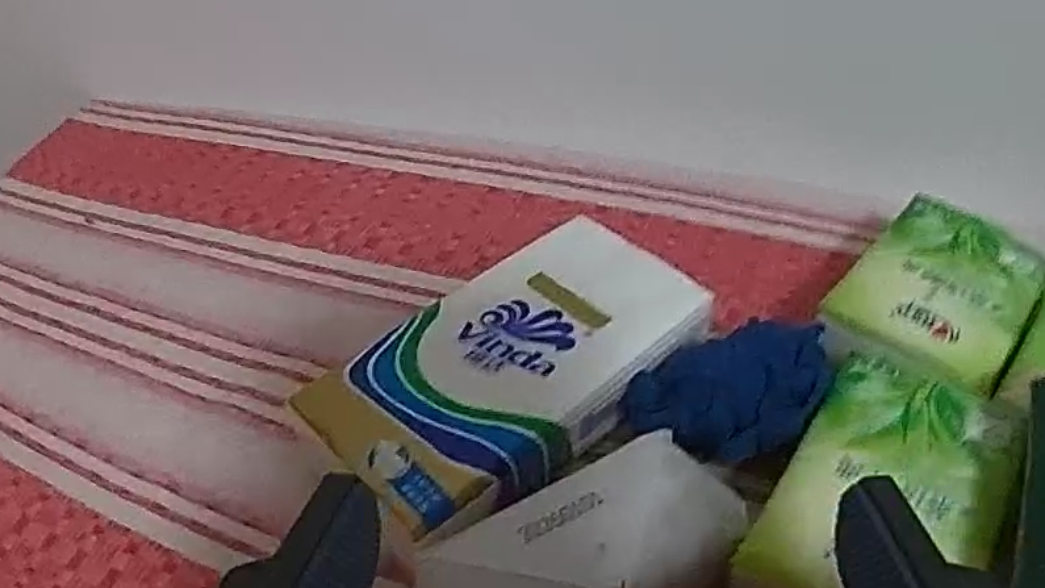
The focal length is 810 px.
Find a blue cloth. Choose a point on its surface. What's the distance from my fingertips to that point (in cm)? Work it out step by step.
Where the fingertips would meet: at (594, 478), depth ≈ 13.1 cm
Blue cloth: at (744, 393), depth ≈ 19.4 cm
Ahead = object depth - fingertip depth = 19.4 - 13.1 = 6.3 cm
Right of the fingertips ≈ 3.7 cm
Down from the fingertips ≈ -0.4 cm
Distance = √(ahead² + right² + down²) = √(6.3² + 3.7² + (-0.4)²) = 7.3 cm
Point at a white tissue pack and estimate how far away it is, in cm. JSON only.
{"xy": [547, 584], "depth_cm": 15.7}
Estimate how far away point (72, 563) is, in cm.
18.2
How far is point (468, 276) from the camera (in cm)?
27.2
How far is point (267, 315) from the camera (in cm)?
25.8
